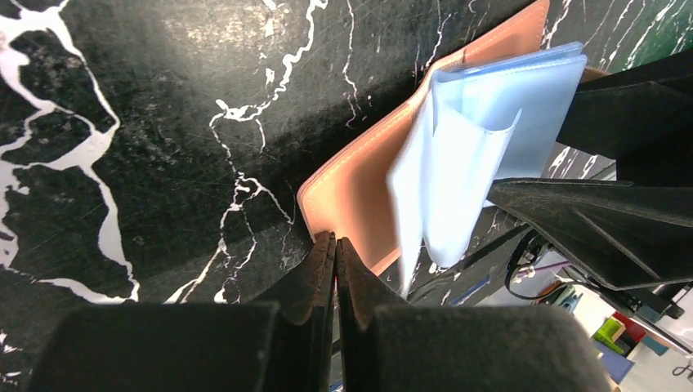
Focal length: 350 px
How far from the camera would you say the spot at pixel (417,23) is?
About 5.3in.
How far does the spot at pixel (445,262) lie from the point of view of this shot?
About 7.1in.
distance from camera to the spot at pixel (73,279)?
About 4.4in.
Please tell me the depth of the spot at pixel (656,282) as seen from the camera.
About 6.0in.
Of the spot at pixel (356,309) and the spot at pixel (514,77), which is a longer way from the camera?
The spot at pixel (514,77).
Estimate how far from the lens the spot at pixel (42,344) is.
About 4.7in.
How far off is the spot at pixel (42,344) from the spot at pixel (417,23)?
About 7.0in.
